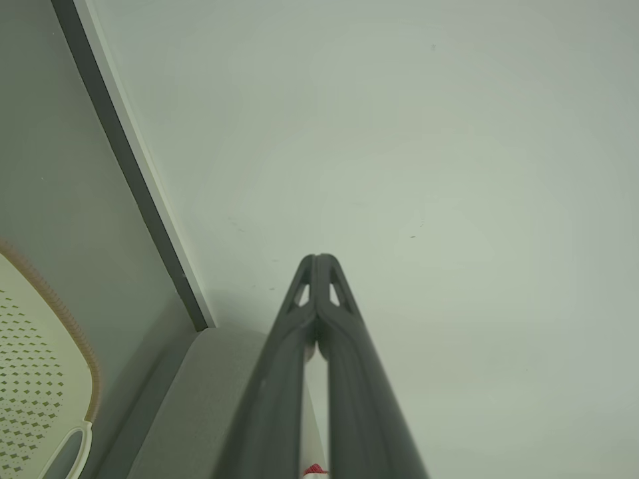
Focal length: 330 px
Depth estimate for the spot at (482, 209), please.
59.4cm

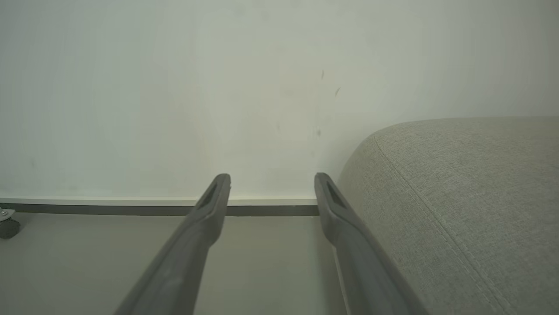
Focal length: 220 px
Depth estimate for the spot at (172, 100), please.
43.2cm

